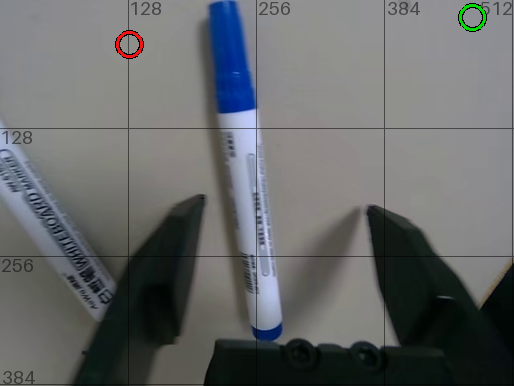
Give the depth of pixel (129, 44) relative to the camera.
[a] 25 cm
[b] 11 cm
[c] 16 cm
b
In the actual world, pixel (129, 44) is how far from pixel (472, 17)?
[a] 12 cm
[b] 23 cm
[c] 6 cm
a
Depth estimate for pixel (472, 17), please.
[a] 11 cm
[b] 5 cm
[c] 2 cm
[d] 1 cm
a
